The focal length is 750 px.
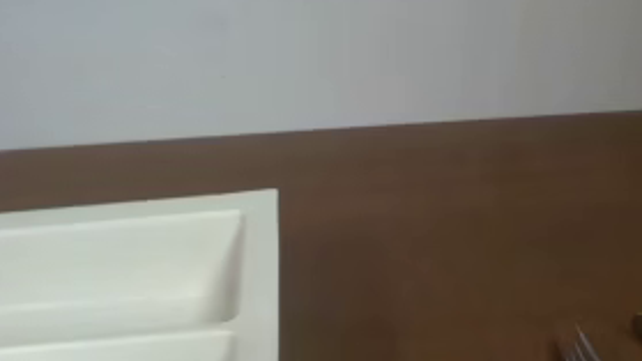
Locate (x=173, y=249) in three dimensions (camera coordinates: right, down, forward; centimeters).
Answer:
(-8.1, 3.8, 42.0)

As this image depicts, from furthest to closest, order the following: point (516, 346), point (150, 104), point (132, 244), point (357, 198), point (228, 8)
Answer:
point (150, 104) → point (228, 8) → point (357, 198) → point (132, 244) → point (516, 346)

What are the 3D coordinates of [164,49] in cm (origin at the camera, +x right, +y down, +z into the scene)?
(-12.2, -10.3, 59.4)

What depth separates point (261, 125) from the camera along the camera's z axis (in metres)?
0.624

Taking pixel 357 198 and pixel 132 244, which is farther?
pixel 357 198

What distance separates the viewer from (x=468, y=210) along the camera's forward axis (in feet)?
1.618

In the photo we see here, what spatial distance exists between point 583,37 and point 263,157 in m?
0.271

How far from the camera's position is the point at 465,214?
0.487m

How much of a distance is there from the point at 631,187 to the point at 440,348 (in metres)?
0.216

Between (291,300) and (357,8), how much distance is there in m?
0.259

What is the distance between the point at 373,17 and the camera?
0.581 m

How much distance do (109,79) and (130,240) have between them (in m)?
0.230

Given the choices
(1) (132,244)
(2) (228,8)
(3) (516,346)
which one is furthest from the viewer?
(2) (228,8)

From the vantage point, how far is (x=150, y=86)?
1.998 ft

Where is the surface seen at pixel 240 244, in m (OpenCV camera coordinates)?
(-0.043, 0.035, 0.405)

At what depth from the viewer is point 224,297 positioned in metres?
0.418

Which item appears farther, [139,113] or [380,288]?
[139,113]

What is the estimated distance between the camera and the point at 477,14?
579 millimetres

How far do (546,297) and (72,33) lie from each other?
407 mm

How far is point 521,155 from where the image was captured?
55.8cm

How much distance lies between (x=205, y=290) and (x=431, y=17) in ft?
0.946

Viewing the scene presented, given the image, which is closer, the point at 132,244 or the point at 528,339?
the point at 528,339

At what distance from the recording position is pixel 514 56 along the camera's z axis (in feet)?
1.949
